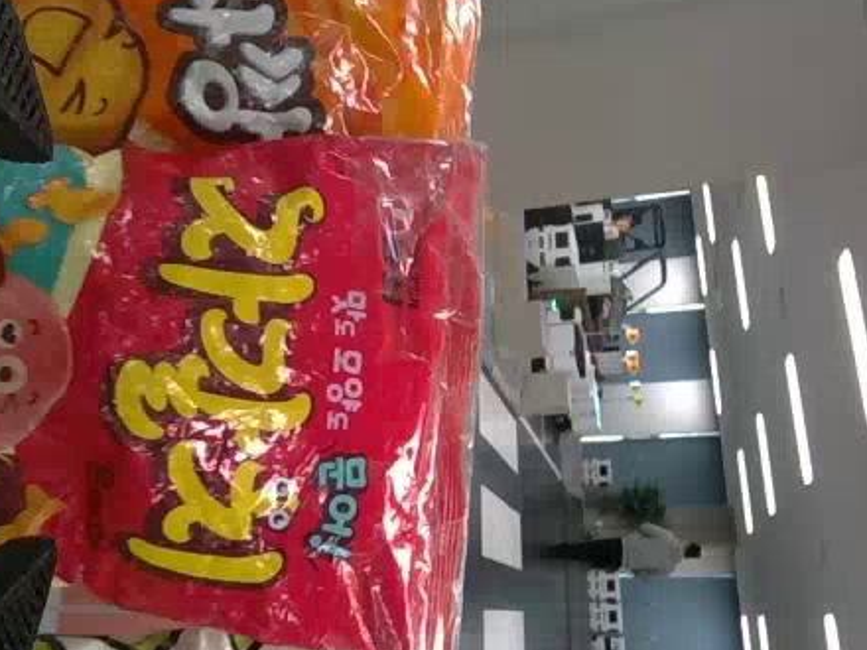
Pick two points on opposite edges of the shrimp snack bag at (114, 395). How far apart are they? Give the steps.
Real span ~ 13.7 cm
Edges: (98, 594), (136, 149)
Apparent span = sqrt((136 - 98)**2 + (594 - 149)**2) = 447 px
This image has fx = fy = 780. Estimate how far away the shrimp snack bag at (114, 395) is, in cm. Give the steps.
Depth = focal length * real span / apparent span = 780 * 13.7 / 447 = 23.9 cm
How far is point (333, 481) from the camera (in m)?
0.228
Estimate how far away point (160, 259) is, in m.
0.225
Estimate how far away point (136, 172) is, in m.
0.236
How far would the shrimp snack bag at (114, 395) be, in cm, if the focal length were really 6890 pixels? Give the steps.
Depth = focal length * real span / apparent span = 6890 * 13.7 / 447 = 211.2 cm
